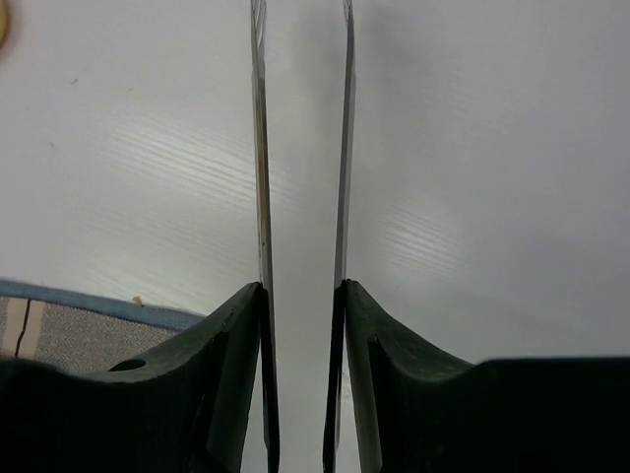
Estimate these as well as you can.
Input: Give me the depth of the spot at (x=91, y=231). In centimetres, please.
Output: 29cm.
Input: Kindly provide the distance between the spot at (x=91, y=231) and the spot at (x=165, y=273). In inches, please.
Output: 3in.
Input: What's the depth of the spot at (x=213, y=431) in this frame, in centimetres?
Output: 8cm.
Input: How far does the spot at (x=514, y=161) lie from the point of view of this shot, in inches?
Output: 10in.
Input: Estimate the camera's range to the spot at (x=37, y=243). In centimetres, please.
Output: 30cm.
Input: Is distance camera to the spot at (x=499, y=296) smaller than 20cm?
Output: Nope.
